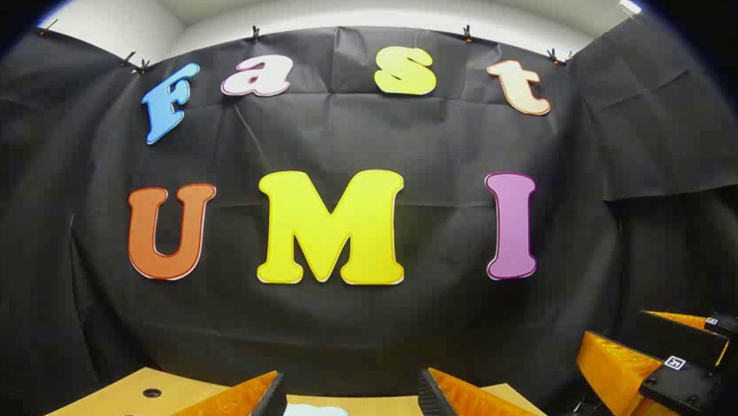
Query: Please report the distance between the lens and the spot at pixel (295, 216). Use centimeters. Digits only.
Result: 60.6
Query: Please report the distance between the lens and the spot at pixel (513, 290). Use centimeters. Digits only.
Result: 60.9
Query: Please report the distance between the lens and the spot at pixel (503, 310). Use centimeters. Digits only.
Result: 59.6
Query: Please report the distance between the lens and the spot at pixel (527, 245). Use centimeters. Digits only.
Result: 63.5
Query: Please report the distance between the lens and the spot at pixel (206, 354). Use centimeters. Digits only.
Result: 51.5
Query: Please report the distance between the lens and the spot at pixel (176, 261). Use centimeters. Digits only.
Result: 56.4
